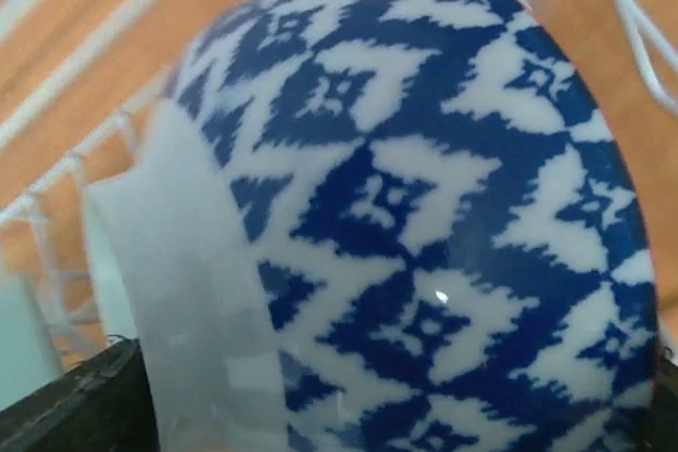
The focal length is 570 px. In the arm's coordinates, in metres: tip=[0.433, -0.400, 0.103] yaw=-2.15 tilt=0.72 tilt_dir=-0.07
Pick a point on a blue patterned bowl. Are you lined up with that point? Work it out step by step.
Blue patterned bowl: at (409, 329)
Spot straight below the gripper: (381, 374)
Gap right in the picture ≈ 0.015 m
Gap up in the picture ≈ 0.011 m
Picture right, in the arm's axes = (cos(yaw), sin(yaw)) = (cos(-2.15), sin(-2.15)) = (-0.547, -0.837)
Picture up, in the arm's axes = (-sin(yaw), cos(yaw)) = (0.837, -0.547)
Move = gap right × picture right + gap up × picture up = 0.015 × (-0.547, -0.837) + 0.011 × (0.837, -0.547) = (0.001, -0.019) m
Target = tip + move = (0.433, -0.400) + (0.001, -0.019) = (0.434, -0.419) m
Length of the move = √(0.001² + (-0.019)²) = 0.019 m
Lined up (within 0.02 m)? 0.019 < 0.02, so yes
